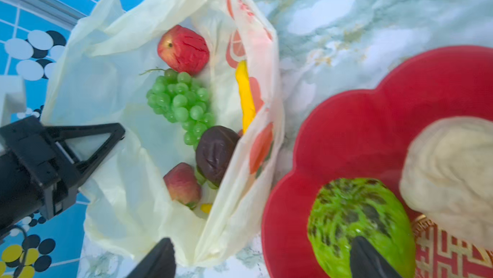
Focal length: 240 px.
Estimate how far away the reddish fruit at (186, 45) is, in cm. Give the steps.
Actual span: about 6.2 cm
Edge pixels: (172, 68), (195, 32)
Span in the image = sqrt((195 - 172)^2 + (68 - 32)^2) = 43 px
Depth = focal length * actual span / span in the image = 240 * 6.2 / 43 = 34.6 cm
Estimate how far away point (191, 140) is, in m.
0.326
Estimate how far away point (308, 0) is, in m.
0.306
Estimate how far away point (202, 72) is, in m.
0.383
